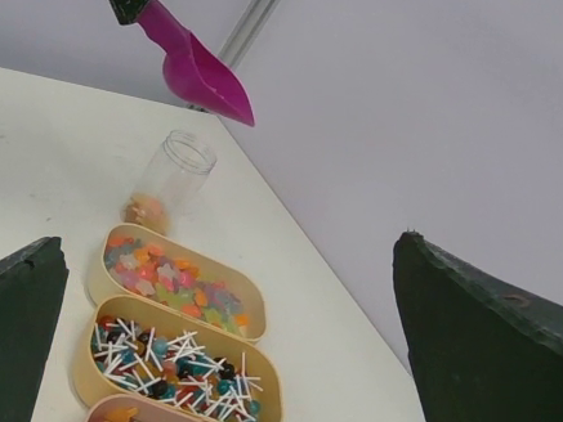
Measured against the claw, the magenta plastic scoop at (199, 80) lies left.
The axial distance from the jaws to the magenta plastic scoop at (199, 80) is 29 cm.
